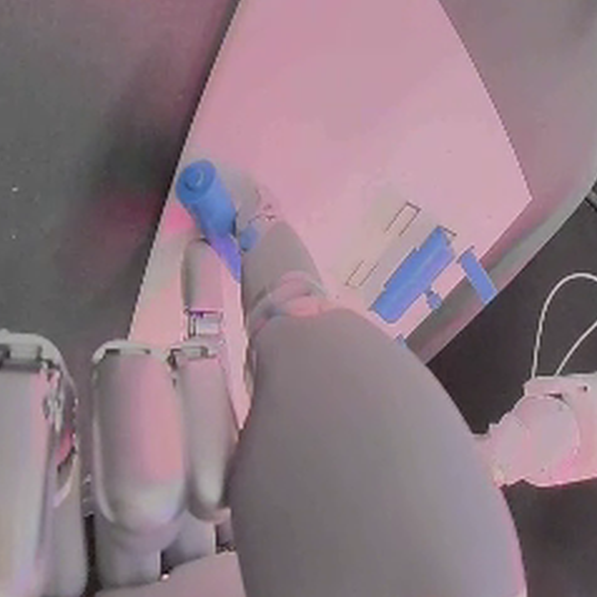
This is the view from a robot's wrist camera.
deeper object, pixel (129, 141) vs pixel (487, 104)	Pixel (487, 104)
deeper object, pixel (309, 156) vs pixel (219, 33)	Pixel (309, 156)
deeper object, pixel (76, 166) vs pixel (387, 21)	Pixel (387, 21)
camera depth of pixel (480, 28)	127 mm
